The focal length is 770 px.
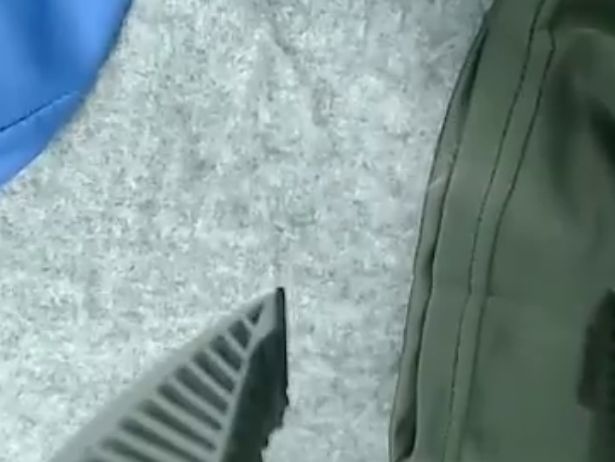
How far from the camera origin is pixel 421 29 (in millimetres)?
192

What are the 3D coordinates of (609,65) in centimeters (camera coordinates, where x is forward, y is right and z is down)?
(19.4, 7.7, -4.2)

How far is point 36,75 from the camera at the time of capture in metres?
0.18

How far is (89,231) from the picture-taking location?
0.683 ft

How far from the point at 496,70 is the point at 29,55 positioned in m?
0.11

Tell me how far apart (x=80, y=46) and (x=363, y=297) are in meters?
0.10

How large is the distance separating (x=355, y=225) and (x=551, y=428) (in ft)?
0.28

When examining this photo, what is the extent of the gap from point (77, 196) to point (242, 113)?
4.9 cm

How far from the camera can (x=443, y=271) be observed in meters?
0.21

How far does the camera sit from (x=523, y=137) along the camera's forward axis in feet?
0.65

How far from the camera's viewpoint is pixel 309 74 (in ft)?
0.64

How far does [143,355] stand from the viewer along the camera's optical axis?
219 mm

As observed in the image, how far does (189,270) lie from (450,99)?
84mm

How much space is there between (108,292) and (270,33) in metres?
0.08

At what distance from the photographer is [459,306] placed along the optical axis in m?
0.21

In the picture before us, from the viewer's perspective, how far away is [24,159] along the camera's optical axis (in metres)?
0.19

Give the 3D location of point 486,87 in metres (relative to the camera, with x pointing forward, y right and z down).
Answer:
(0.195, 0.046, -0.037)

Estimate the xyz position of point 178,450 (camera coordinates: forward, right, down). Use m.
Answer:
(0.094, -0.015, 0.026)
